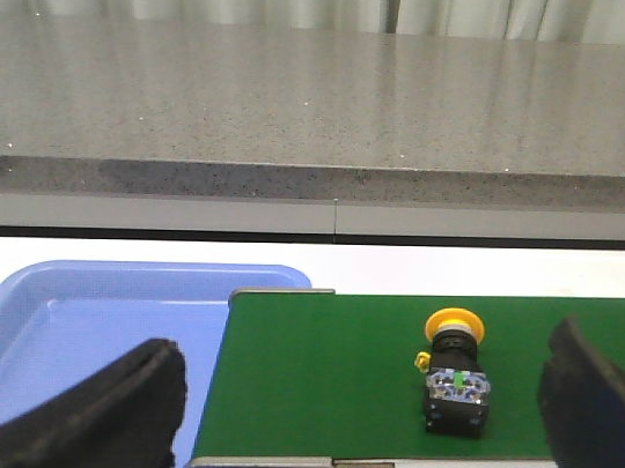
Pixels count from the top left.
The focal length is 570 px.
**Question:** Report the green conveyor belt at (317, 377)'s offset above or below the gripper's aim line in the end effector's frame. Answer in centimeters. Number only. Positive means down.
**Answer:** 13.2

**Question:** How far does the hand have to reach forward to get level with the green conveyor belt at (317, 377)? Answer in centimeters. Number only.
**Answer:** 21.5

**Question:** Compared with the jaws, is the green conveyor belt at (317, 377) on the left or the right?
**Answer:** left

